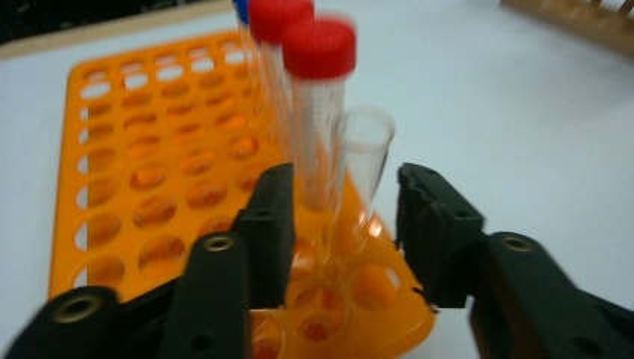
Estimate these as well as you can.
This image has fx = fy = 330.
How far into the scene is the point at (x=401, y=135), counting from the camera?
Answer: 0.241 meters
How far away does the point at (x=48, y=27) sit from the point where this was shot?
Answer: 1.445 meters
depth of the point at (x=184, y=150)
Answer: 0.163 meters
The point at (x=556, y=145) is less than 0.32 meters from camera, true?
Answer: Yes
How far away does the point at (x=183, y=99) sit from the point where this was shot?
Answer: 0.194 meters
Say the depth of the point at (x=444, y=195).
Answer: 0.082 meters
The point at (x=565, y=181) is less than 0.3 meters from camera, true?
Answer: Yes
